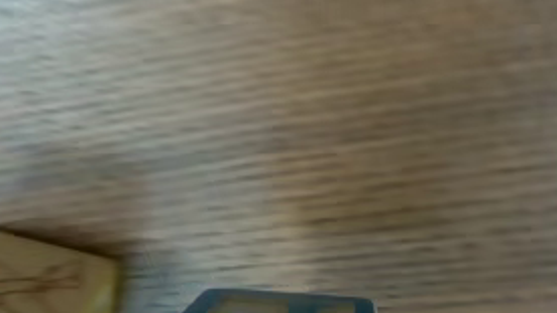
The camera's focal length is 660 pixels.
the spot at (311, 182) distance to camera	13 centimeters
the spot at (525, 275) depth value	14 centimeters
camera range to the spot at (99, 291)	14 centimeters
